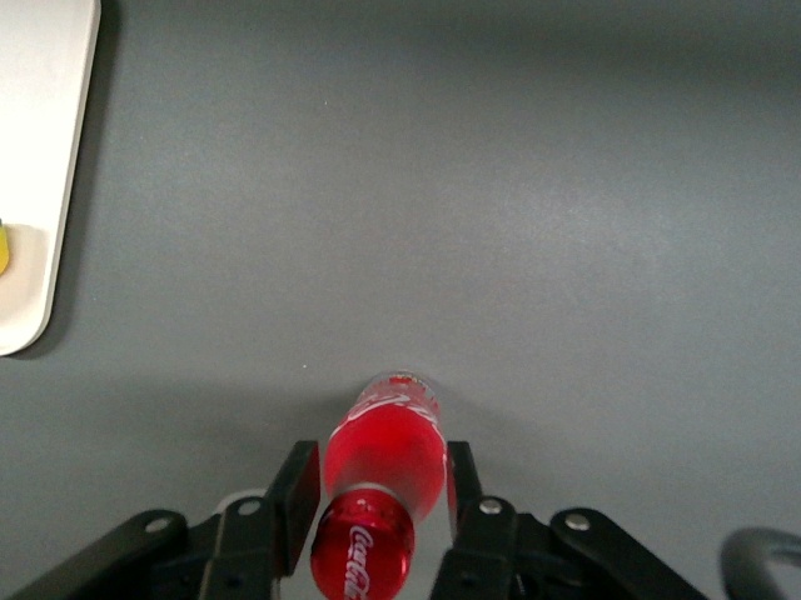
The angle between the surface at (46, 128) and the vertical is 90 deg.
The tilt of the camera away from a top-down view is 3 deg.
